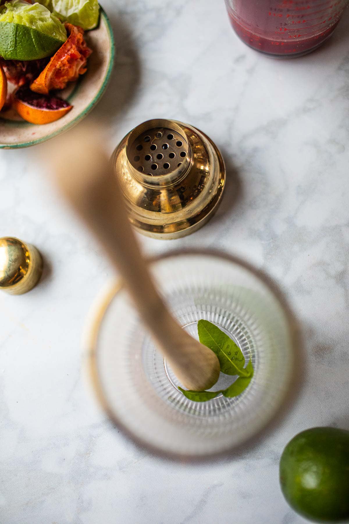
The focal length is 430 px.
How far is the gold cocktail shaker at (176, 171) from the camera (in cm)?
45.0
